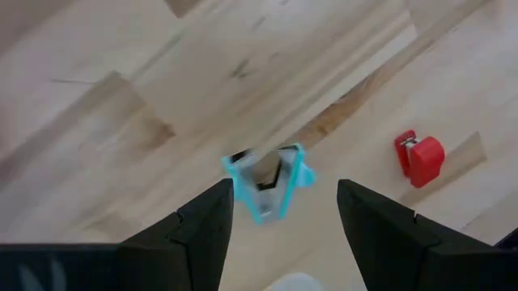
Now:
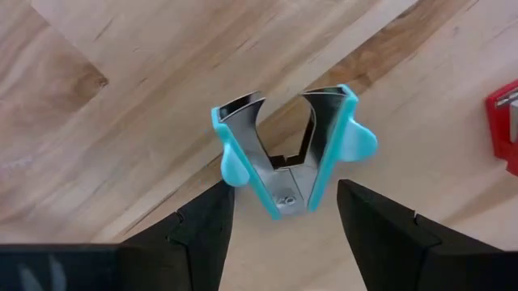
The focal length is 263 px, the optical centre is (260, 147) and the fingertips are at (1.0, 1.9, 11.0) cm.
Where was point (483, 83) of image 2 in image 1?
[392, 132]
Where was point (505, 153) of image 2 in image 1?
[408, 174]
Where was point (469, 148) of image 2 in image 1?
[388, 170]
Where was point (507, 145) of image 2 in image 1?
[408, 168]
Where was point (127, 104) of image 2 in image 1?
[185, 148]
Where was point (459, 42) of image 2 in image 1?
[375, 110]
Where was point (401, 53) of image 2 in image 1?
[344, 116]
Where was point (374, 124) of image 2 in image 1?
[328, 158]
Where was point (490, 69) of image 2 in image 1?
[394, 124]
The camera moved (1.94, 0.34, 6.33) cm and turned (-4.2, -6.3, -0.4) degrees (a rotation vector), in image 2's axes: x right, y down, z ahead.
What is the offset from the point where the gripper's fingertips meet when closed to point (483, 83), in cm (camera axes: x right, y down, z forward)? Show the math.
In image 1: (392, 132)
Lens distortion: small
Without the rotation = (392, 132) rotated by (4.2, 6.3, 0.4) degrees = (432, 112)
Parallax in x = 432 - 483 = -51 px
Pixels from centre = 432 - 260 = 172 px
Depth = (focal length · move right - pixels from centre · move ahead) / parallax = (263 · 1.94 - 172 · 6.33) / (-51) = (510.22 - 1088.76) / (-51) = -578.54 / (-51) = 11.3 cm
Right of the camera = (x - centre x) · depth / focal length = (483 - 260) · 11.3 / 263 = 9.6 cm
Down from the camera = (y - centre y) · depth / focal length = (83 - 147) · 11.3 / 263 = -2.7 cm
From the fingertips = (right, down, depth) - fingertips = (9.6, -2.7, 11.3) - (1.0, 1.9, 11.0) = (8.6, -4.6, 0.3) cm
Would the fingertips close on that exact spot? no
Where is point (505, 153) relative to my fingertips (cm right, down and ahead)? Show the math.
In image 1: (408, 174)
Lens distortion: small
Without the rotation = (408, 174) rotated by (4.2, 6.3, 0.4) degrees = (448, 157)
Parallax in x = 448 - 505 = -57 px
Pixels from centre = 448 - 260 = 188 px
Depth = (focal length · move right - pixels from centre · move ahead) / parallax = (263 · 1.94 - 188 · 6.33) / (-57) = (510.22 - 1190.04) / (-57) = -679.82 / (-57) = 11.9 cm
Right of the camera = (x - centre x) · depth / focal length = (505 - 260) · 11.9 / 263 = 11.1 cm
Down from the camera = (y - centre y) · depth / focal length = (153 - 147) · 11.9 / 263 = 0.3 cm
From the fingertips = (right, down, depth) - fingertips = (11.1, 0.3, 11.9) - (1.0, 1.9, 11.0) = (10.1, -1.6, 0.9) cm
Would the fingertips close on that exact spot? no
